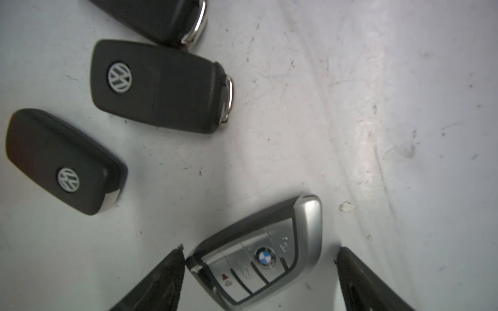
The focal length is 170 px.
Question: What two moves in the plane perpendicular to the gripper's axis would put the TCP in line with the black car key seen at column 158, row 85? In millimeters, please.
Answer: left: 43mm, up: 79mm

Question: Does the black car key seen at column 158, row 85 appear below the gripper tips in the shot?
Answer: no

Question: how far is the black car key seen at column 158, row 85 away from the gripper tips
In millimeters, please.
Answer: about 92mm

